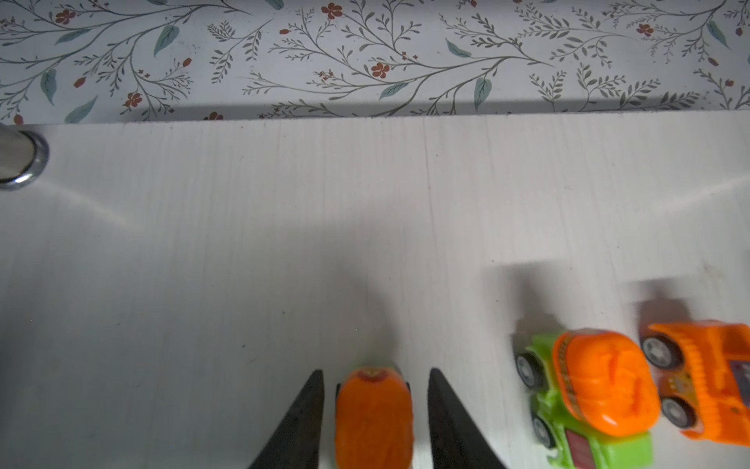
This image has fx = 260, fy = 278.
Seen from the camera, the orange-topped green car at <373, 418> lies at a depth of 8 cm.
